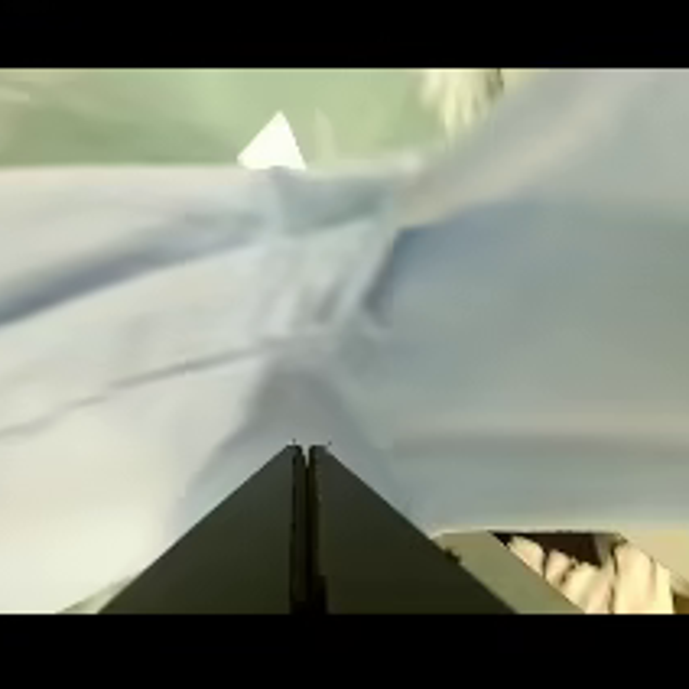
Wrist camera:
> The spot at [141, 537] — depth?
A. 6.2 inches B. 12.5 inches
B
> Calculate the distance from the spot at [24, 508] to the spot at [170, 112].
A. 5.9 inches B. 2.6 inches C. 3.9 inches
A
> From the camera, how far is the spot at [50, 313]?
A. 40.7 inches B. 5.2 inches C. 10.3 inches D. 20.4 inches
C
